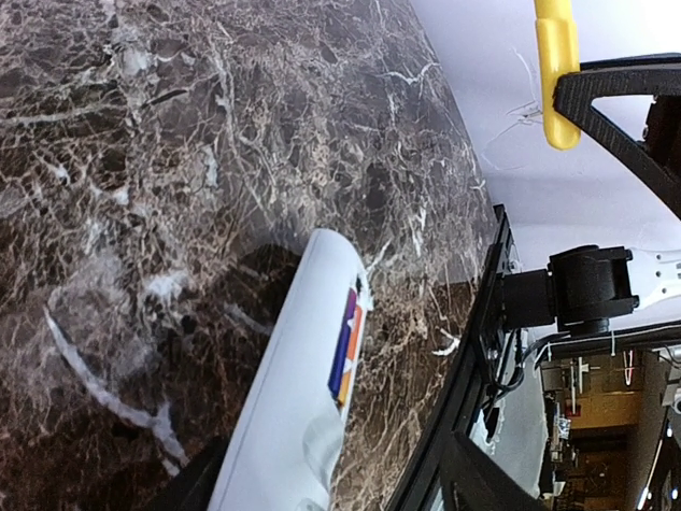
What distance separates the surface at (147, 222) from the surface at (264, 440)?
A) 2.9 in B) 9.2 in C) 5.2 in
A) 2.9 in
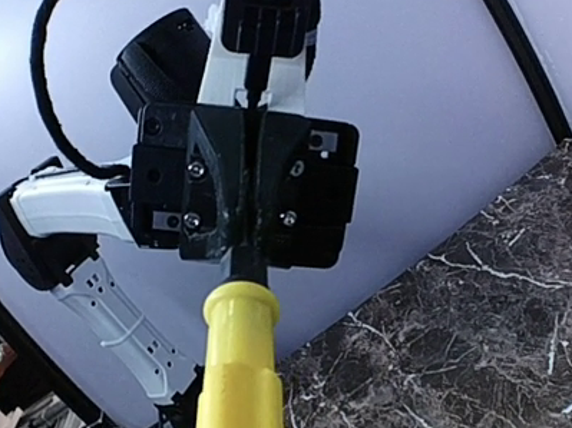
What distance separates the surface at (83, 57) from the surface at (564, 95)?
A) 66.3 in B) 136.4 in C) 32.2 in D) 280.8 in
C) 32.2 in
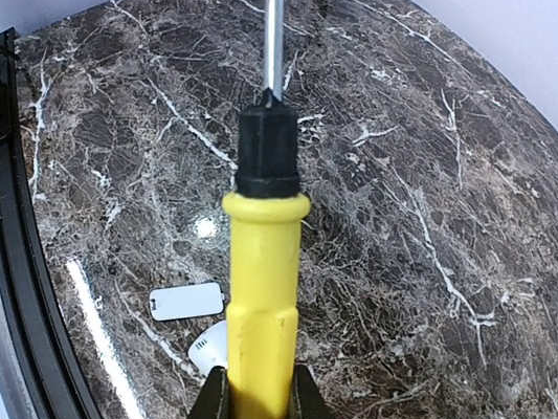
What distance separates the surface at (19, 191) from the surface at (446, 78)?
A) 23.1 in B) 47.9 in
A) 23.1 in
